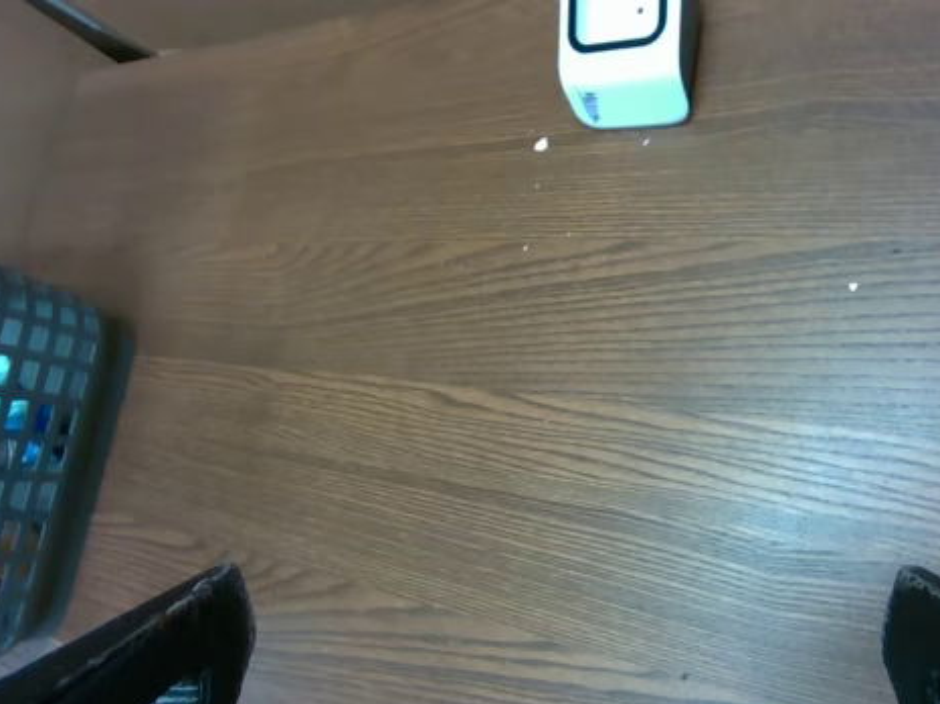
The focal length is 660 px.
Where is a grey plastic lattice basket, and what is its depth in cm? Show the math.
Location: (25, 350)
Edge pixels: (27, 280), (27, 636)
Span in the image = 636 − 280 = 356 px
Physical span ≈ 33.6 cm
Distance from the camera = focal length × physical span ÷ span in the image = 660 × 33.6 ÷ 356 = 62.3 cm
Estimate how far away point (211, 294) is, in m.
0.670
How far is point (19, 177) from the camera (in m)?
0.894
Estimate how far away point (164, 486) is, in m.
0.632
